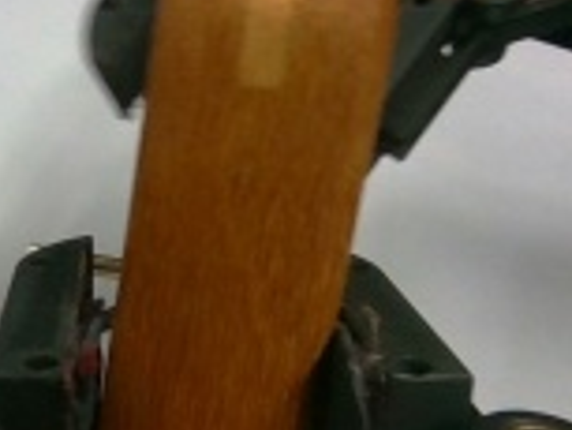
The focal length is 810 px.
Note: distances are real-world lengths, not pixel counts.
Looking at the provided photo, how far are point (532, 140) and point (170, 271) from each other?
0.37 metres

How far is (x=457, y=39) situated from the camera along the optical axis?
0.15m

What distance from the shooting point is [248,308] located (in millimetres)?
85

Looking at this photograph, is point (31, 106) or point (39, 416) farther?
point (31, 106)

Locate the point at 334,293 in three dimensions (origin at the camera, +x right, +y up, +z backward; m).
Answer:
(0.005, -0.008, -0.089)

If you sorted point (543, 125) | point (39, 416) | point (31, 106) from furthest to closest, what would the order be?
1. point (543, 125)
2. point (31, 106)
3. point (39, 416)

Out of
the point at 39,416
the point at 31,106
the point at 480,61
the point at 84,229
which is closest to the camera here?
the point at 39,416

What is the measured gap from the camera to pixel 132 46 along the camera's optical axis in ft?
0.51

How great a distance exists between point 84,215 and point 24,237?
2.8cm

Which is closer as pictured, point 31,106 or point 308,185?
point 308,185

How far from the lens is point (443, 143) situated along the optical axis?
16.26 inches

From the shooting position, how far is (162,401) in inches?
3.33

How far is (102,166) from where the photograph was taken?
34.2 centimetres

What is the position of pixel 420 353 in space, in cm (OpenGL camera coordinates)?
(1.3, -1.4, -8.4)

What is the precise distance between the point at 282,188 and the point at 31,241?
23.5 cm

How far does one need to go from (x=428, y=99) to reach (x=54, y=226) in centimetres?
19.4

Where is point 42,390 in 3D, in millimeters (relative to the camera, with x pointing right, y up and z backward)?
(-23, -16, -73)

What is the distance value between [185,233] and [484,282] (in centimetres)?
27.6

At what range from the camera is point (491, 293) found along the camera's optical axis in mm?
341

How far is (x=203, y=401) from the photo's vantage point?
0.09m

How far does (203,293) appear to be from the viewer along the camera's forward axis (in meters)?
0.09

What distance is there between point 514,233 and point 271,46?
0.31m

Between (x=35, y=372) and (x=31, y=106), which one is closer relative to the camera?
(x=35, y=372)
